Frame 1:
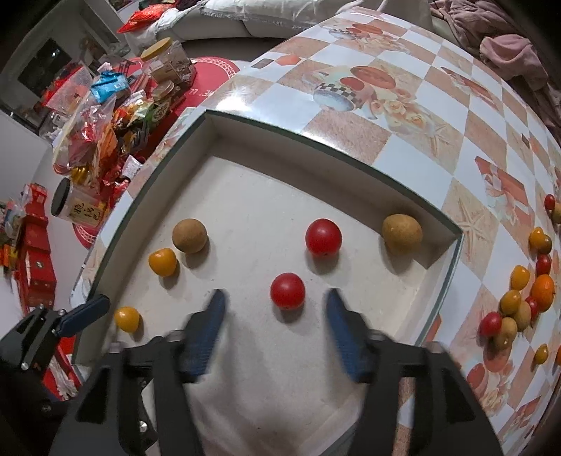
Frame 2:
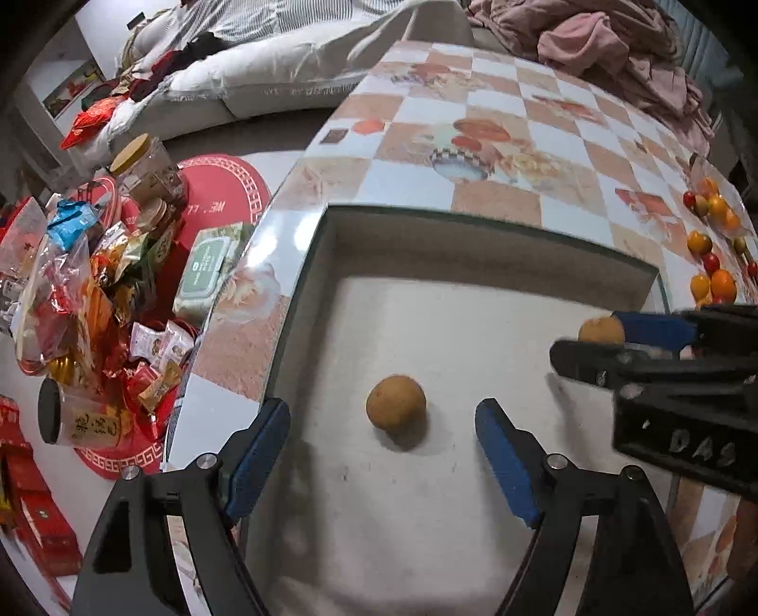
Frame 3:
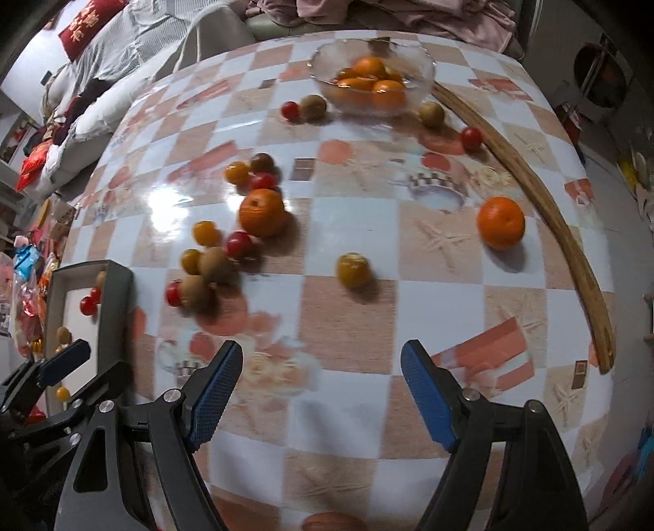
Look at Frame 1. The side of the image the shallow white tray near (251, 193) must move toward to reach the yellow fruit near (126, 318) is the left.
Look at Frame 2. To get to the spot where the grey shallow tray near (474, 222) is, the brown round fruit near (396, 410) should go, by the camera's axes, 0.041 m right, 0.086 m up and 0.023 m forward.
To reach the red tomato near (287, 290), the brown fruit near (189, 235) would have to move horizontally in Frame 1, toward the right.
